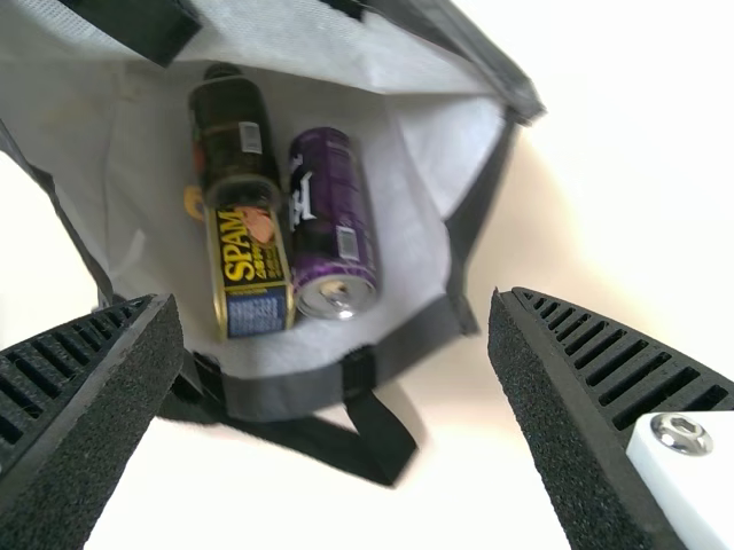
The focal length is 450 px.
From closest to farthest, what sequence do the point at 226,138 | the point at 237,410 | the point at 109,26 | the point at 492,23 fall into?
the point at 109,26, the point at 237,410, the point at 226,138, the point at 492,23

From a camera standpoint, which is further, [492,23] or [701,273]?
[492,23]

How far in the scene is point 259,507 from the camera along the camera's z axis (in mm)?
272

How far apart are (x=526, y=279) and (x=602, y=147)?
0.509ft

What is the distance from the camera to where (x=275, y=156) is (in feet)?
1.171

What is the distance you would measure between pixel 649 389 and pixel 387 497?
23.5cm

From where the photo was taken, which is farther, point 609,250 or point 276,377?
point 609,250

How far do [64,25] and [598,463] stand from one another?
193 millimetres

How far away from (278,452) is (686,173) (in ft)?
1.199

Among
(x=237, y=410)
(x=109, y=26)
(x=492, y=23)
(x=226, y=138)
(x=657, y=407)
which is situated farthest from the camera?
(x=492, y=23)

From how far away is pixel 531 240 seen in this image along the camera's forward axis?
36.7cm

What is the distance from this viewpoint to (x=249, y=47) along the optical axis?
18.2 centimetres

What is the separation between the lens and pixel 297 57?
19.0cm

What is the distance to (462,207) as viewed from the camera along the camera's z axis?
225 millimetres

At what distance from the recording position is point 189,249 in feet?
1.042

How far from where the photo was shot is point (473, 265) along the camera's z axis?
0.357 metres

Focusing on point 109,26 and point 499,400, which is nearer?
point 109,26

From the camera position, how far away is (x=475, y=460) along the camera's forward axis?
0.929ft

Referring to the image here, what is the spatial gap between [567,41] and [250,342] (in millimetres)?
360

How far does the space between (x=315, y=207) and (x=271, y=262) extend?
4.9 centimetres

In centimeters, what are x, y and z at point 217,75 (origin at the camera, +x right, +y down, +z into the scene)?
(-12.7, -16.8, 37.8)

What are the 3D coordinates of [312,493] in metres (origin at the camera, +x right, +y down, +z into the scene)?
(-0.034, 0.135, 0.276)

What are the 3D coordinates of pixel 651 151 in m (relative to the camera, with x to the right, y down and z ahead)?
(0.230, -0.099, 0.362)
